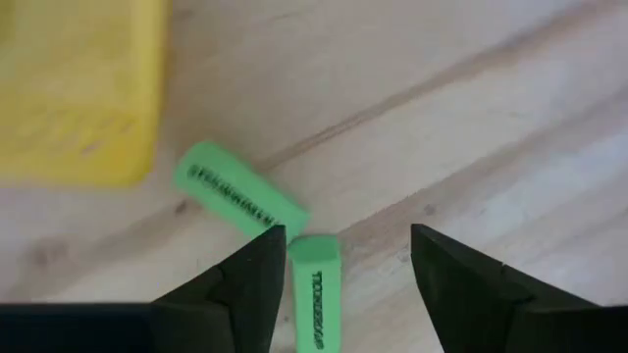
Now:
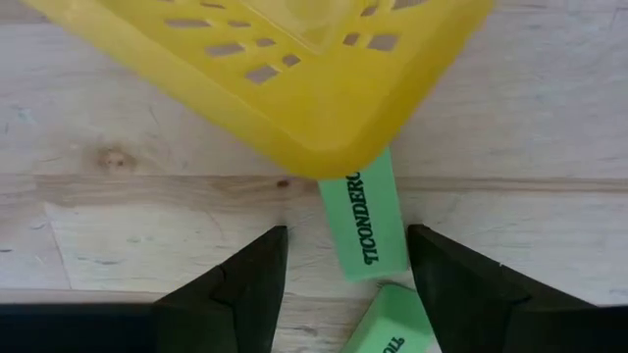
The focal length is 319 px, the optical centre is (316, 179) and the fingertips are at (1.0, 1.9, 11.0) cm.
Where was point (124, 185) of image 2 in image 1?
[66, 267]
